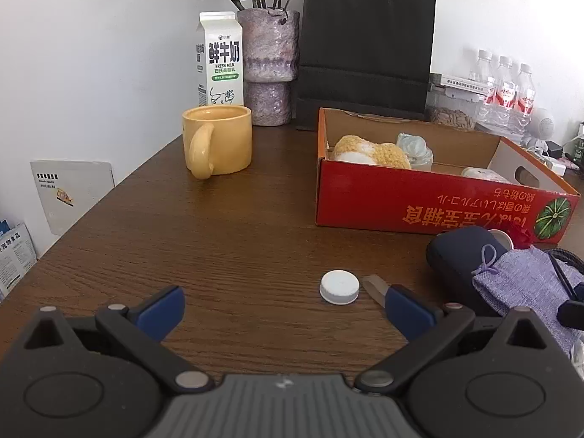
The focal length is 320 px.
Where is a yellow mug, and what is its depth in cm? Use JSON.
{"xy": [215, 145], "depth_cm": 38.7}
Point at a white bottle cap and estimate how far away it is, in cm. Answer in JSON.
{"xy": [338, 287], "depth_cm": 22.6}
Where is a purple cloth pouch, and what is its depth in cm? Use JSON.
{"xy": [536, 282], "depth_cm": 17.1}
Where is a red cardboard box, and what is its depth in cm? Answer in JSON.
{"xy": [434, 206], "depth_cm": 28.4}
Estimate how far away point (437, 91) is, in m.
0.533
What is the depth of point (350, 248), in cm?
28.6
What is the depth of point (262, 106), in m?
0.610
